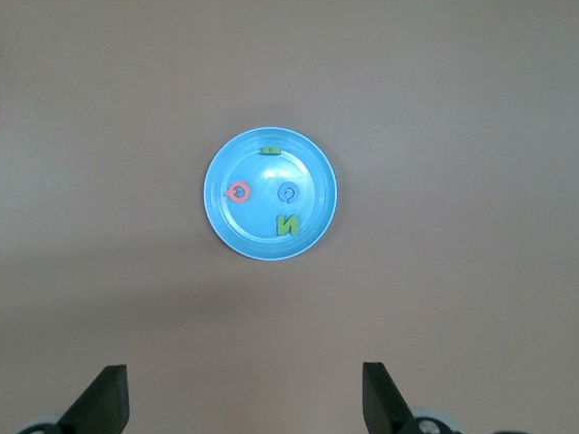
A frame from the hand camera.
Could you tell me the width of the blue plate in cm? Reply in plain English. The width of the blue plate is 19.6cm.
